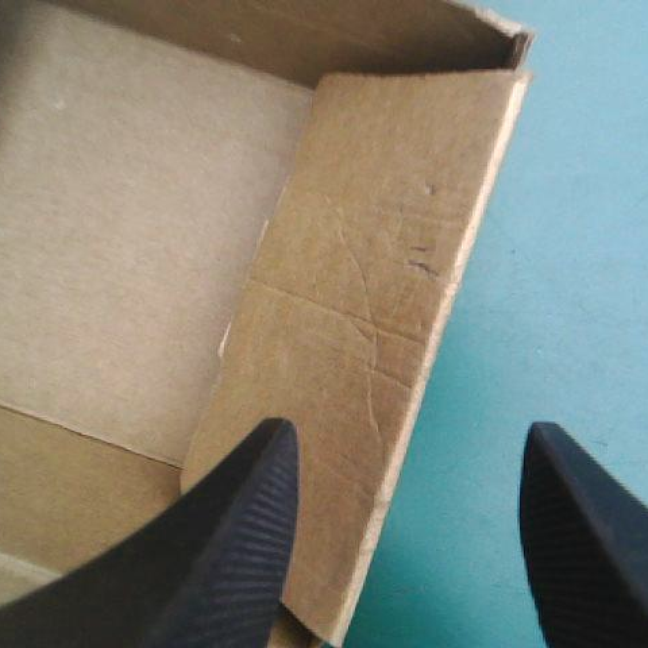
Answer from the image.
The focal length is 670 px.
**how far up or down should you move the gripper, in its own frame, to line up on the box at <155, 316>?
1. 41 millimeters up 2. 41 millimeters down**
2. 41 millimeters down

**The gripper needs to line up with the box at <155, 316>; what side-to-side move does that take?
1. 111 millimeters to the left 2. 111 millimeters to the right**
1. 111 millimeters to the left

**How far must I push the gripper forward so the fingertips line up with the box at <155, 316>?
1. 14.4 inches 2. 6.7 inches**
2. 6.7 inches

